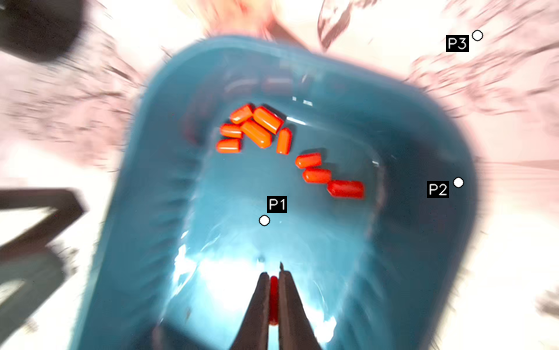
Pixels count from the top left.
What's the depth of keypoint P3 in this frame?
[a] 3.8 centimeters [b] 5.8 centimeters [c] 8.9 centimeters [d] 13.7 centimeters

d

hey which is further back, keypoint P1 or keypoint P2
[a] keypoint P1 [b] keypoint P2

a

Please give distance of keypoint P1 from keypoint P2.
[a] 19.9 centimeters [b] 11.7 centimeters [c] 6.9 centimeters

b

